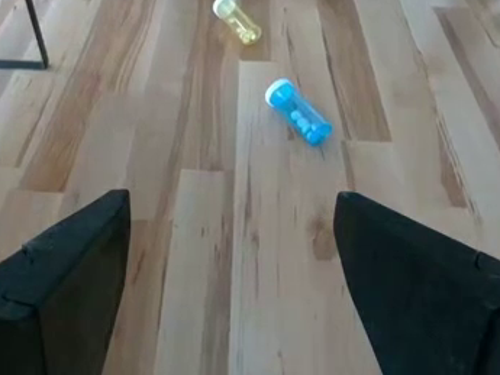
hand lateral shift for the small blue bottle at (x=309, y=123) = Right: 83 mm
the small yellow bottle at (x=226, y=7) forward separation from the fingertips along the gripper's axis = 431 mm
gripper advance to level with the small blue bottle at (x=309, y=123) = 282 mm
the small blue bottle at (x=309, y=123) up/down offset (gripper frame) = Down: 73 mm
